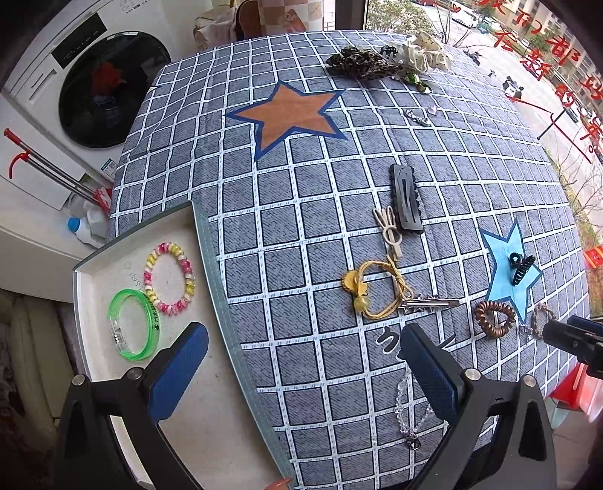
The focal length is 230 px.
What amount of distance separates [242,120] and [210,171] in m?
0.088

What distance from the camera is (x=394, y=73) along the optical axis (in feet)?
0.748

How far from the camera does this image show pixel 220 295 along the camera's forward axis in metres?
0.193

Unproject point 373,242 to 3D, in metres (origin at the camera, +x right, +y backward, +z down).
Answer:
(0.066, -0.214, -0.014)

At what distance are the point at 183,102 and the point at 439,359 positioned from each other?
44.3 cm

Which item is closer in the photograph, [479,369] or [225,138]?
[479,369]

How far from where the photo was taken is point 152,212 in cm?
24.0

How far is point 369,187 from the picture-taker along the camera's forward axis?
0.227 m

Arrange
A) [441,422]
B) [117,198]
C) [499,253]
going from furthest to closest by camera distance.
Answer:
[117,198] > [499,253] > [441,422]

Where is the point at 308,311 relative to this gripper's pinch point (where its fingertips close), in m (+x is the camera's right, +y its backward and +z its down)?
(0.005, -0.072, 0.013)

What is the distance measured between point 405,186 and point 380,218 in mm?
49

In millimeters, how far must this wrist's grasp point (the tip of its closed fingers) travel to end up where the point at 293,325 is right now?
75

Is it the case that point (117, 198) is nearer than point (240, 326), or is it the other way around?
point (240, 326)

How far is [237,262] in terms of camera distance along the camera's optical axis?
0.216m

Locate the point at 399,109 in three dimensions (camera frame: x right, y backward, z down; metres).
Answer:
(0.131, -0.253, -0.203)

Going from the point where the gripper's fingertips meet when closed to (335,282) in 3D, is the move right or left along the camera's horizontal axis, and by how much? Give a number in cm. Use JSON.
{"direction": "right", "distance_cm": 2.8}

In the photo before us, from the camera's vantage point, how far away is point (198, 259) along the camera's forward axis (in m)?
0.214

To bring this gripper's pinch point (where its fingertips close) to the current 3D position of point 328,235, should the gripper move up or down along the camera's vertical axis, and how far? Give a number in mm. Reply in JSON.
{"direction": "up", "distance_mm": 56}

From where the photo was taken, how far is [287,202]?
0.228m

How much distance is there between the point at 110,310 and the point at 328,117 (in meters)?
0.348

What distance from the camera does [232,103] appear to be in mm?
272

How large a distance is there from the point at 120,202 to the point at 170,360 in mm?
280

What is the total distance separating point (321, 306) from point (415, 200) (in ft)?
0.475

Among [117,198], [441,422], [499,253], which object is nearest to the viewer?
[441,422]

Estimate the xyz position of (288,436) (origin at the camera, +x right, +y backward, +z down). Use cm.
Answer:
(-1.5, -17.4, 17.1)

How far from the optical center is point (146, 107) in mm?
289

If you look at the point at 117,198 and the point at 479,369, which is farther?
the point at 117,198
